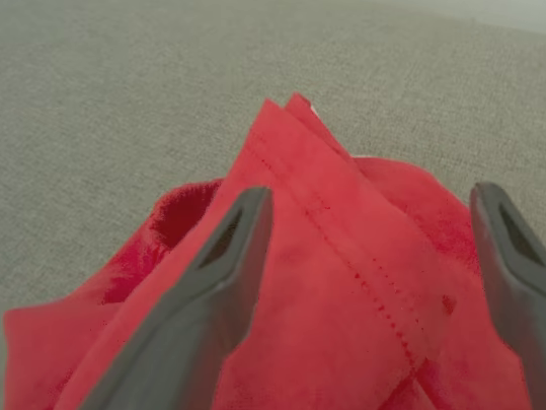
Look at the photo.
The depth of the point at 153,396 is 7 cm.
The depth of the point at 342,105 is 27 cm.
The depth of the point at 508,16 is 41 cm.
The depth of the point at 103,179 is 26 cm.
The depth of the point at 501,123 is 23 cm.
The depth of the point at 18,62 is 36 cm.
